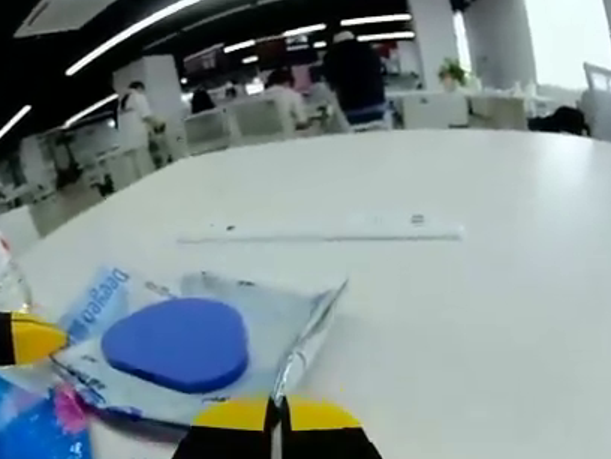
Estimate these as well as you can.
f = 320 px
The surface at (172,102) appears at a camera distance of 191.1in.
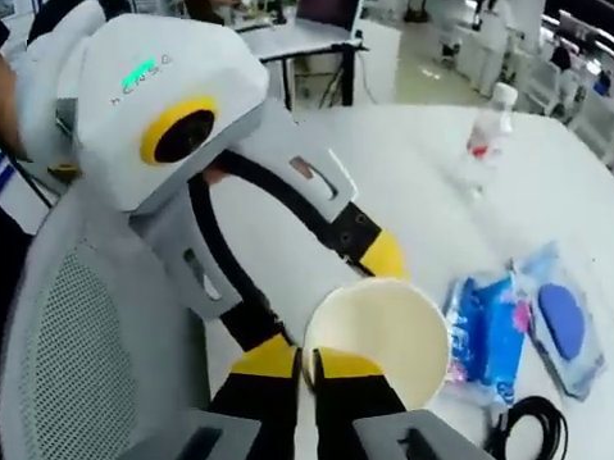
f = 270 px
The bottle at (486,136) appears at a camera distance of 11.5in.
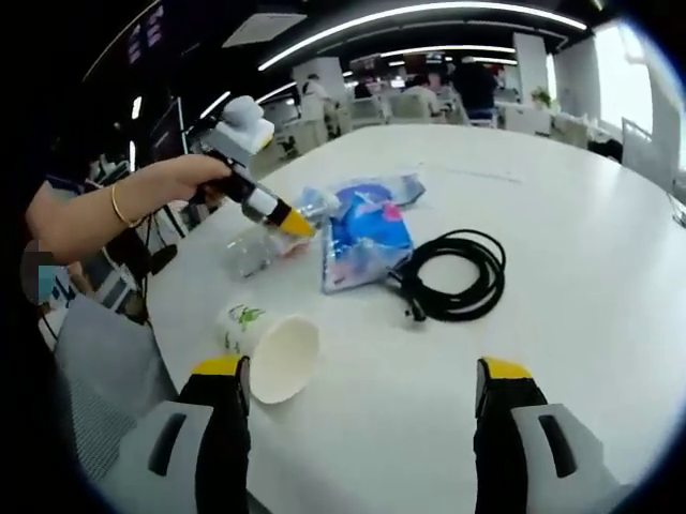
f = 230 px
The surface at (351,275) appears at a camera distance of 8.9in.
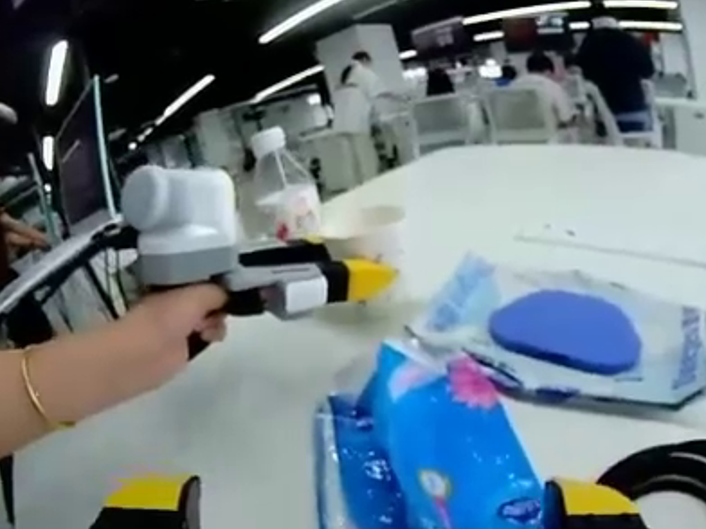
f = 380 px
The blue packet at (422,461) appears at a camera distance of 6.2in.
